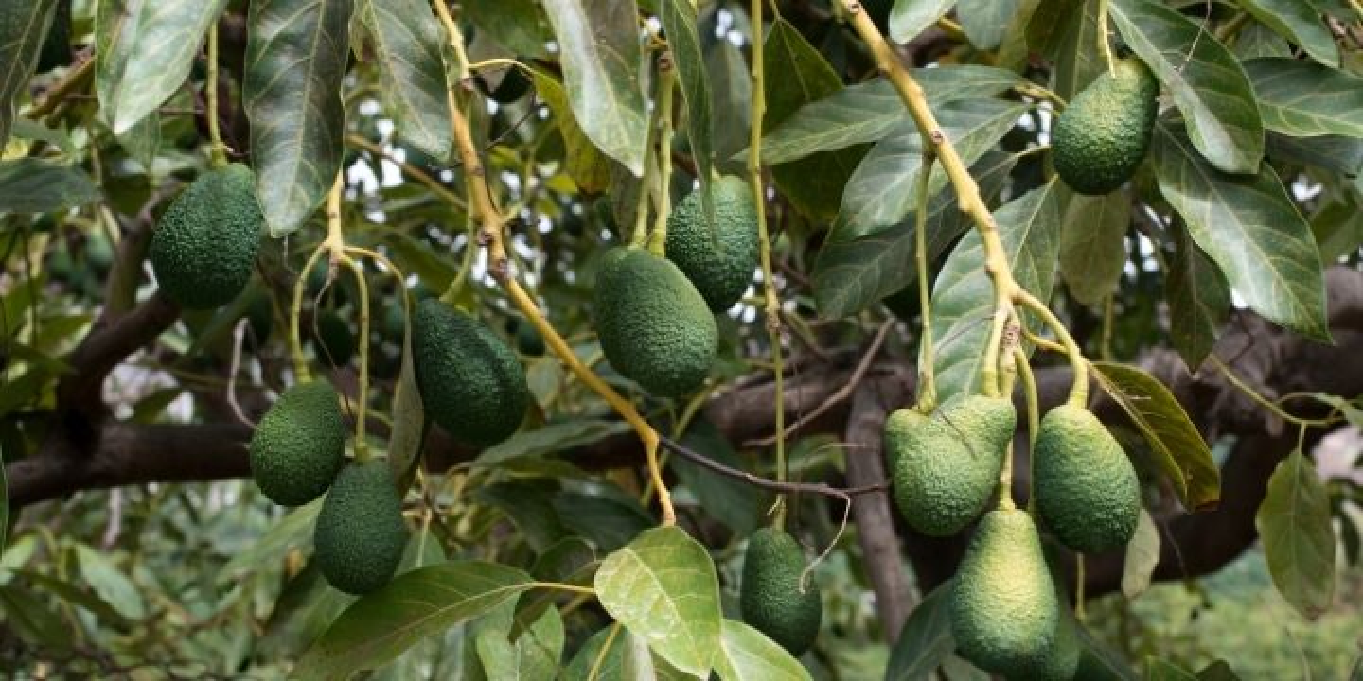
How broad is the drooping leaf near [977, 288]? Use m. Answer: 0.072
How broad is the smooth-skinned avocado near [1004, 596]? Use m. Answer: 0.059
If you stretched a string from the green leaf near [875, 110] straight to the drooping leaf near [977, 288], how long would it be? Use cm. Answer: 16.6
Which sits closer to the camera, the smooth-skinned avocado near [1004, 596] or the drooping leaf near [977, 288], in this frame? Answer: smooth-skinned avocado
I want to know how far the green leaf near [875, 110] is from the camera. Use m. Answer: 2.054
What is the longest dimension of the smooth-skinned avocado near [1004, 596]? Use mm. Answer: 94
